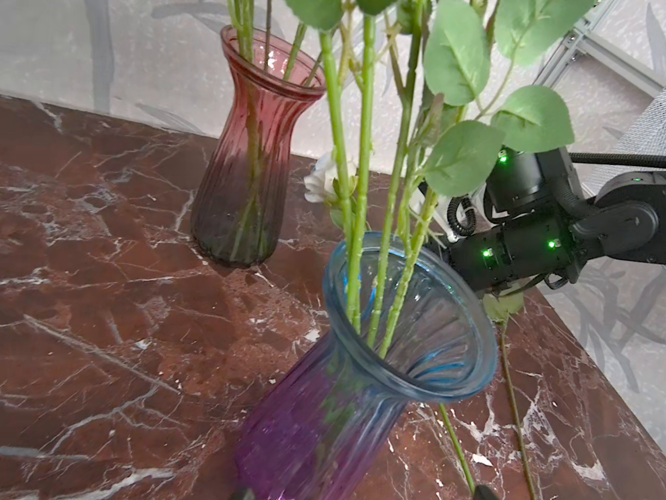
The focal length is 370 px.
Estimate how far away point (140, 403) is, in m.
0.31
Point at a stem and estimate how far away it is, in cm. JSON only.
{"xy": [457, 441], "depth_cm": 43.3}
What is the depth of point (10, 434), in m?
0.26
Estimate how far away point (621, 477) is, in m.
0.53
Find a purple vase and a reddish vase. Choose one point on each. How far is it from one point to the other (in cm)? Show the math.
Purple vase: at (315, 432), depth ~ 23.0 cm
Reddish vase: at (239, 202), depth ~ 39.7 cm
Gap across the image ~ 20.4 cm
Depth gap = 39.7 - 23.0 = 16.7 cm
Straight-line distance = sqrt(gap across the image**2 + depth gap**2) = sqrt(20.4**2 + 16.7**2) = 26.4 cm
